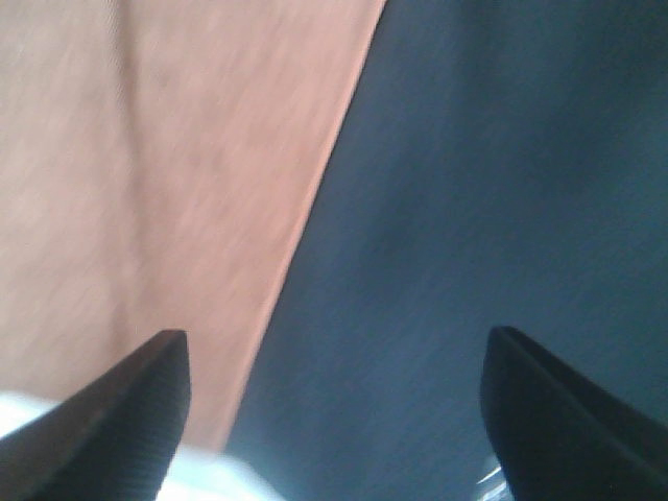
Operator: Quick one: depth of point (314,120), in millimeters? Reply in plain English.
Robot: Relative to the camera, point (314,120) sits at a depth of 294 mm.
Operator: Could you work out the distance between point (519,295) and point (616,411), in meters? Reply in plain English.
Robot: From point (519,295) to point (616,411) it is 0.243 m.
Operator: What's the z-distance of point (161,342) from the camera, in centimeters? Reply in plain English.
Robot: Measured from the camera, point (161,342) is 10.6 cm away.
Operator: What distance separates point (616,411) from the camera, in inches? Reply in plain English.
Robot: In camera coordinates, point (616,411) has a depth of 3.3 in.
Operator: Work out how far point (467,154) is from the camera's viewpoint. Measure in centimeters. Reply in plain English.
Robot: The z-distance from the camera to point (467,154) is 29.8 cm.
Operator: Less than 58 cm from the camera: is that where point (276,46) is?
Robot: yes
